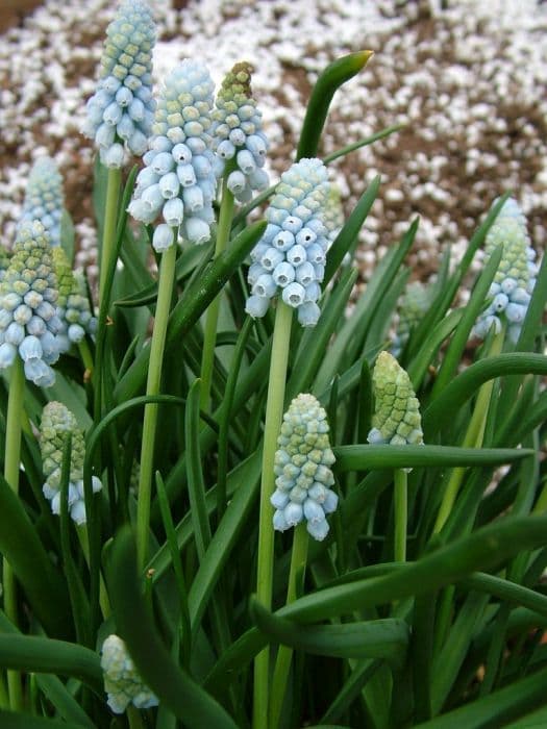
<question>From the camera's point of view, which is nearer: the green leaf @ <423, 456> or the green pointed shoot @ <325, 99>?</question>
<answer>I'd say the green leaf.</answer>
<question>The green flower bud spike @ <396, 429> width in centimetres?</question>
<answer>It's about 1.2 centimeters across.</answer>
